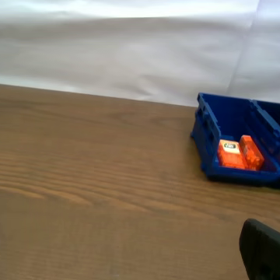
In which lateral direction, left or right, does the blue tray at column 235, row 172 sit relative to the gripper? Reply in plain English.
The blue tray at column 235, row 172 is positioned to the gripper's right.
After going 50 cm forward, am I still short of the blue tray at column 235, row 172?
no
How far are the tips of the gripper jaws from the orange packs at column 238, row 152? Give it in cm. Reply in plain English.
Right now, the orange packs at column 238, row 152 is 35.6 cm from the gripper tips.
